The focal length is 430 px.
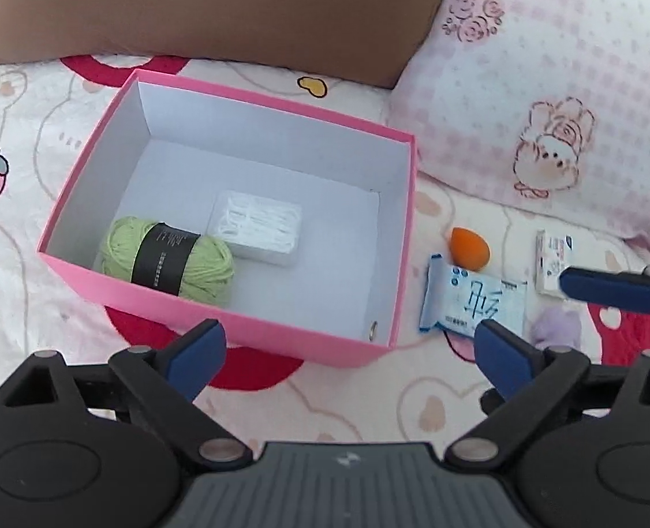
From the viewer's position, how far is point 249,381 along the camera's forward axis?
14.96 inches

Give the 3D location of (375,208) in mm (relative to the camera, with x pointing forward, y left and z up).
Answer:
(476, -56, 62)

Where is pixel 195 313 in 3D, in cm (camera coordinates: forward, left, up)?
(31.1, 9.6, -3.7)

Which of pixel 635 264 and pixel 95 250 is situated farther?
pixel 635 264

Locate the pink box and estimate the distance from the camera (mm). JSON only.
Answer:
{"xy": [111, 285], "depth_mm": 302}

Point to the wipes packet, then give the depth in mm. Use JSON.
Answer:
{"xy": [470, 309], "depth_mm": 428}

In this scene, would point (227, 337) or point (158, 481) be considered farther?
point (227, 337)

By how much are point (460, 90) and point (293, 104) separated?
19.5 cm

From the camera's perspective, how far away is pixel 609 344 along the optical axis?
1.484 ft

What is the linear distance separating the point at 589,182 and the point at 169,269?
0.496 meters

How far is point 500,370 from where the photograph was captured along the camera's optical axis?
0.116 m

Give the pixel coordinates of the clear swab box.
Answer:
[257, 228]

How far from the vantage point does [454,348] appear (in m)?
0.429

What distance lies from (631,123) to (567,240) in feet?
0.593

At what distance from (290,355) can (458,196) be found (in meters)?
0.276

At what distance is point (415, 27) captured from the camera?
44.6 cm

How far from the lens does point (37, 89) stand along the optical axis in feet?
1.476

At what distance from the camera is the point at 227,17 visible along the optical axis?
44.2 cm

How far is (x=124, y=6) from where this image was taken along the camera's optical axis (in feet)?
1.382

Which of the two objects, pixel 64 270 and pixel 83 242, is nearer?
pixel 64 270
